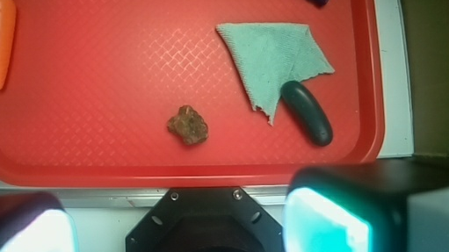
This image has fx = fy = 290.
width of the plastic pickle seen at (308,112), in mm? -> roughly 26 millimetres
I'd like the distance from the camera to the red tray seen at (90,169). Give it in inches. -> About 11.2 inches.
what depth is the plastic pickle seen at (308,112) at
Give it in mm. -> I'd estimate 275 millimetres.
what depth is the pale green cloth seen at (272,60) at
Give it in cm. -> Its depth is about 28.8 centimetres.
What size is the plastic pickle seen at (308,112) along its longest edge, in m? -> Roughly 0.071 metres at its longest.
